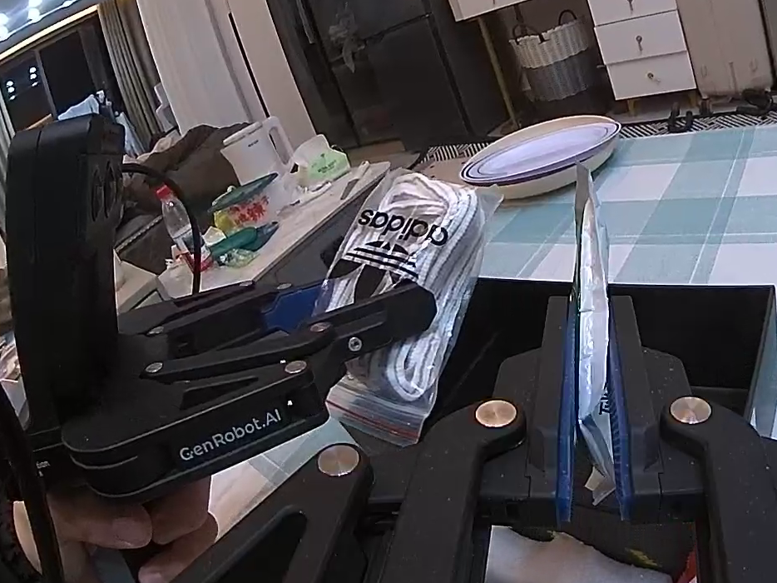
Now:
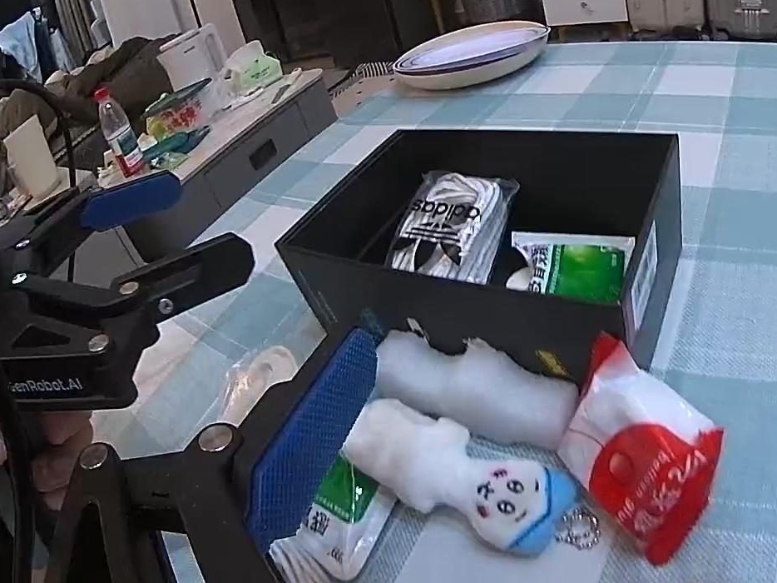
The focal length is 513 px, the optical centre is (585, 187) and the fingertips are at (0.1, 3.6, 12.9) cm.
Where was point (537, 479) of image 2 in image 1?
out of view
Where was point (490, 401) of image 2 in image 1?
out of view
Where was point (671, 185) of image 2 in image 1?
[771, 337]
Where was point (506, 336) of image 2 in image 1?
[600, 535]
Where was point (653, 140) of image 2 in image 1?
[751, 293]
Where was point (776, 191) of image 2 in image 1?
out of view
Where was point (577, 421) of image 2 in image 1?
out of view
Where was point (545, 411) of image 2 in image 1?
out of view
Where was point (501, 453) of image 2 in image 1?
out of view
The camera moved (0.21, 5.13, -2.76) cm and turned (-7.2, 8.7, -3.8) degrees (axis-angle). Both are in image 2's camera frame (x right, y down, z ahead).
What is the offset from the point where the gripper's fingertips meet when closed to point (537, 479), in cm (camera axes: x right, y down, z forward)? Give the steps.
In image 1: out of view, so can't triangulate
Estimated depth ~ 17.8 cm
Right of the camera ~ -1.9 cm
Down from the camera ~ 11.5 cm
From the fingertips = (right, down, depth) - fingertips = (-1.9, 11.5, 17.8) - (0.1, 3.6, 12.9) = (-2.0, 7.9, 4.9) cm
Between the fingers? no
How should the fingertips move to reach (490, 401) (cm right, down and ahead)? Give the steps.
In image 1: out of view, so can't triangulate
Estimated depth ~ 20.6 cm
Right of the camera ~ -4.1 cm
Down from the camera ~ 9.3 cm
From the fingertips = (right, down, depth) - fingertips = (-4.1, 9.3, 20.6) - (0.1, 3.6, 12.9) = (-4.2, 5.7, 7.7) cm
Between the fingers? no
